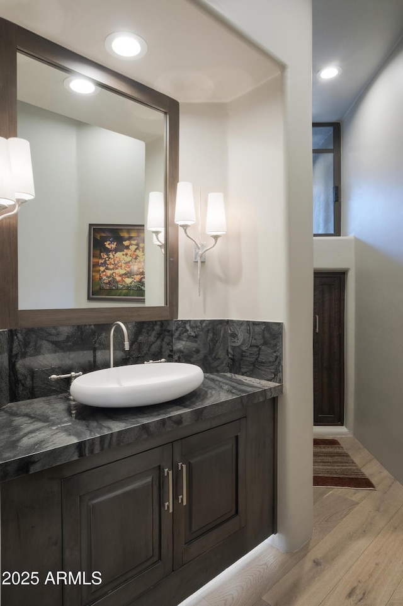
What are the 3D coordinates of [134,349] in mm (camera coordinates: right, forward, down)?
(-350, 1888, 242)

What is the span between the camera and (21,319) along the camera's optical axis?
1.52 meters

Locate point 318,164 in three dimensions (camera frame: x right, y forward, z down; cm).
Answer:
(125, 385, -147)

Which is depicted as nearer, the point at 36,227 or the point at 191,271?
the point at 36,227

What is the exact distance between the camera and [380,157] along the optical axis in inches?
112

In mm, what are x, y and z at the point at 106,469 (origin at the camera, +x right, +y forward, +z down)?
(-321, 1216, 560)

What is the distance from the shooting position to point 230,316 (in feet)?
6.98

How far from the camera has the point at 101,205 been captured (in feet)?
5.98

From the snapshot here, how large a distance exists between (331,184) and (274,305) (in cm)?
245

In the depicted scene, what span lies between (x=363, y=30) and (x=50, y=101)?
2121 mm

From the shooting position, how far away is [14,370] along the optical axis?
1487mm

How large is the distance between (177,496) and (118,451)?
0.36 m

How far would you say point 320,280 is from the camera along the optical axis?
356 centimetres

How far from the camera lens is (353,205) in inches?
133

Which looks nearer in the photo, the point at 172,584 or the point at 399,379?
the point at 172,584

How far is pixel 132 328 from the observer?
6.18ft

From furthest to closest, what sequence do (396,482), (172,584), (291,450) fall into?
(396,482) > (291,450) > (172,584)

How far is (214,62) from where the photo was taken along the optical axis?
1769 millimetres

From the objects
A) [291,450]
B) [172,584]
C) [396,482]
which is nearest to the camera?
[172,584]

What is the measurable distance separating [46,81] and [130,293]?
103 cm

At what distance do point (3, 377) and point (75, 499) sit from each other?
0.59 metres

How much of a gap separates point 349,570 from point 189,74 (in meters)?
2.58

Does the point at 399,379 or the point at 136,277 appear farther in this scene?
the point at 399,379
